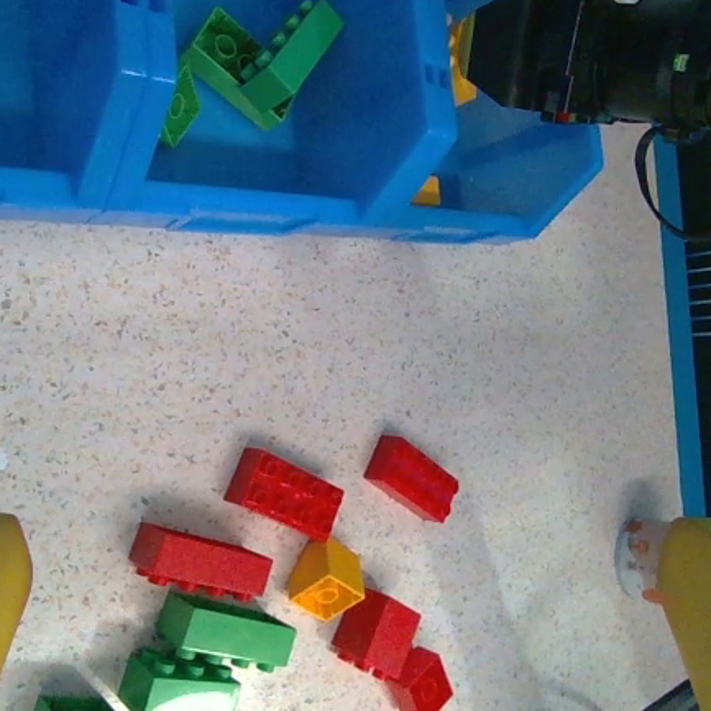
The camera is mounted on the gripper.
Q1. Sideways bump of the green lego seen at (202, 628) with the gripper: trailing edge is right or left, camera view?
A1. Right.

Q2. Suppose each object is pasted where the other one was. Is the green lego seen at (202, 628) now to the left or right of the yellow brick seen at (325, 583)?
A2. Right.

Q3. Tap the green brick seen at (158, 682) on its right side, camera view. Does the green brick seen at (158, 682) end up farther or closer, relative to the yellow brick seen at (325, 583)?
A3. Farther.

